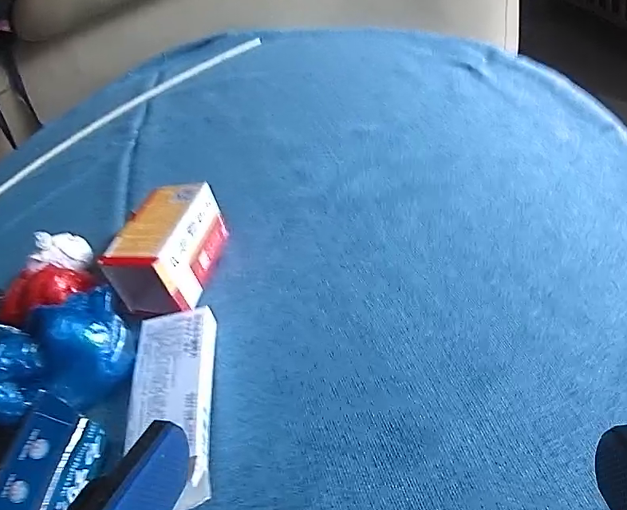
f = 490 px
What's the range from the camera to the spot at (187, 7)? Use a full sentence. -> Looking through the camera, the spot at (187, 7) is about 71.0 cm away.
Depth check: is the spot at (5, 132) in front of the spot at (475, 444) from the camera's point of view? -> no
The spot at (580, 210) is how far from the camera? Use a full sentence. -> Relative to the camera, the spot at (580, 210) sits at a depth of 29.5 cm.
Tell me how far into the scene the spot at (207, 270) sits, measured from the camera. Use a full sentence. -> In camera coordinates, the spot at (207, 270) has a depth of 33.0 cm.
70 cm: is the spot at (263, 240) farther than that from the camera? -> no
